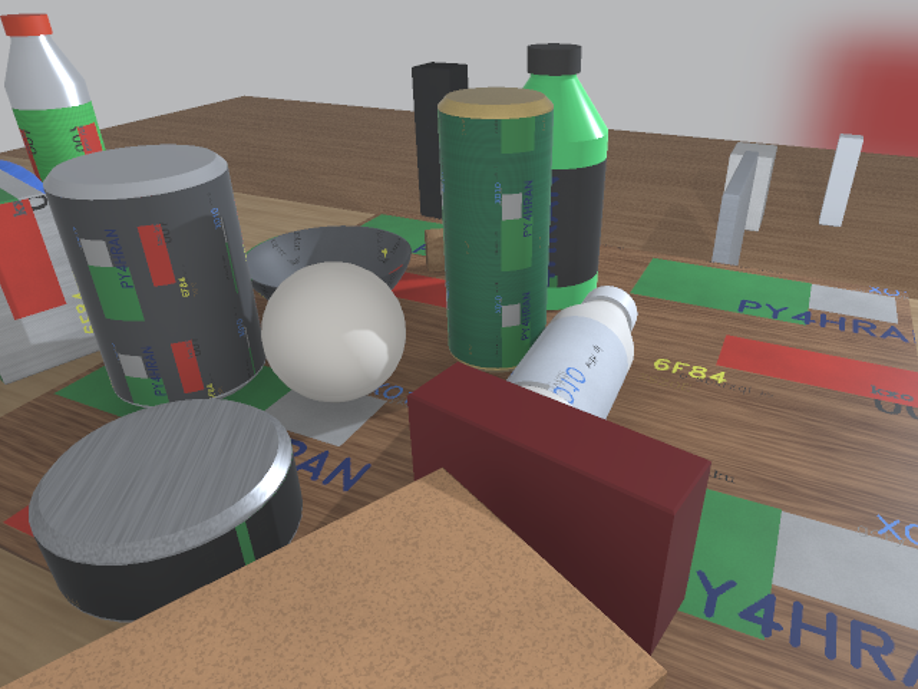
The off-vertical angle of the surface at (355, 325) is 29°.
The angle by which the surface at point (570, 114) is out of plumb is 35°.
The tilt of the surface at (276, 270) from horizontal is 53°.
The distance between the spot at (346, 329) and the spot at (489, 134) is 10 centimetres.
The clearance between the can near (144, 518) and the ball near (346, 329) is 3 centimetres.
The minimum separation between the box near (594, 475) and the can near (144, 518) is 4 centimetres.
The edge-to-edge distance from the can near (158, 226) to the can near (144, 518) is 4 centimetres.
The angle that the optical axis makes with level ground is 30°.
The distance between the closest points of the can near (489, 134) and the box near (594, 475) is 8 centimetres.
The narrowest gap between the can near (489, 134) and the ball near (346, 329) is 3 centimetres.
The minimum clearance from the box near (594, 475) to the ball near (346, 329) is 6 centimetres.
